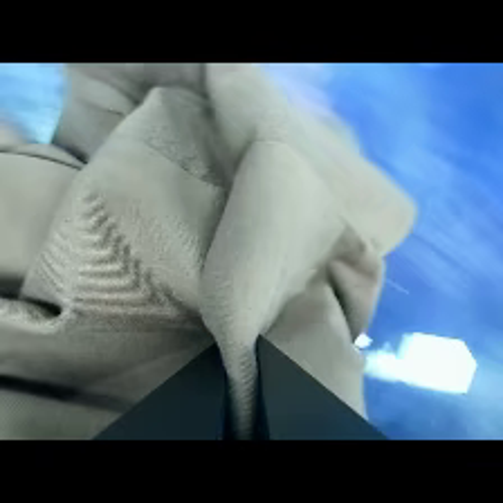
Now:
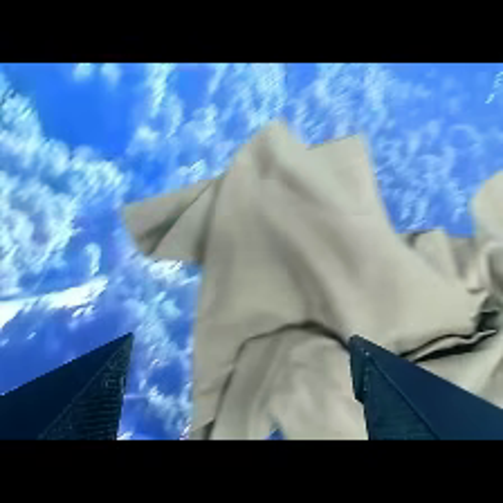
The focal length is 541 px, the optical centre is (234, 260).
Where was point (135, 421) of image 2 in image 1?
out of view
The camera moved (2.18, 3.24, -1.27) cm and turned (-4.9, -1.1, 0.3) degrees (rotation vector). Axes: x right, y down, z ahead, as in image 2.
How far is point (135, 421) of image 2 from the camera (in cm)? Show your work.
Same point in image 1: out of view, so can't triangulate
Estimated depth: about 35.2 cm
